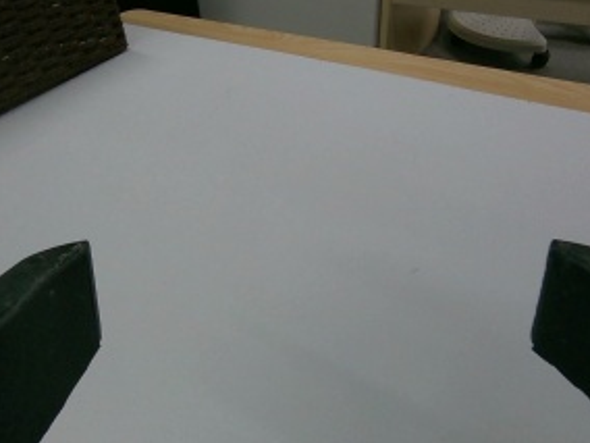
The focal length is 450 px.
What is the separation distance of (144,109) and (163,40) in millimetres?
170

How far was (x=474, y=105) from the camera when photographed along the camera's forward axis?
385 millimetres

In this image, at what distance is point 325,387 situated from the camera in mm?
208

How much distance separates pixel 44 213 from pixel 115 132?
0.353ft

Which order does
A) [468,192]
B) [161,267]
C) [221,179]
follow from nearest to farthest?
[161,267], [468,192], [221,179]

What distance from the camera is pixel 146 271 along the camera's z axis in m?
0.266

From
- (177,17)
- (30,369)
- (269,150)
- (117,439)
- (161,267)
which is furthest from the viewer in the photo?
(177,17)

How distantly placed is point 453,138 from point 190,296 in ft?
0.760

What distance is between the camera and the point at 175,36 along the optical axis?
1.798 ft

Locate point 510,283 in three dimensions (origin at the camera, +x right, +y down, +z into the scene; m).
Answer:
(0.115, 0.033, 0.247)

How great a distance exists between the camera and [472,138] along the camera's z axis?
1.147ft

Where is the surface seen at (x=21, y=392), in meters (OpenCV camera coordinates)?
(-0.043, 0.027, 0.068)

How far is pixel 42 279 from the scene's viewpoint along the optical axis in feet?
0.244

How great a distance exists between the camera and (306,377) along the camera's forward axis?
0.695ft

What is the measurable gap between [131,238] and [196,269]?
0.055m

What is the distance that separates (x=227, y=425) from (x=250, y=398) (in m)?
0.015

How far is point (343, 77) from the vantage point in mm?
437

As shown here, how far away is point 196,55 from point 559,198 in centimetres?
38.7

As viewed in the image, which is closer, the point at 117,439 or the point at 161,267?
the point at 117,439

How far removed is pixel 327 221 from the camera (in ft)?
0.951

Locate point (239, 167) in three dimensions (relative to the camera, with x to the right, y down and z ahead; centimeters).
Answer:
(-4.2, -4.1, 33.8)

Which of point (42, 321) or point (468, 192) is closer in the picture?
point (42, 321)

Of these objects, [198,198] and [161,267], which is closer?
[161,267]
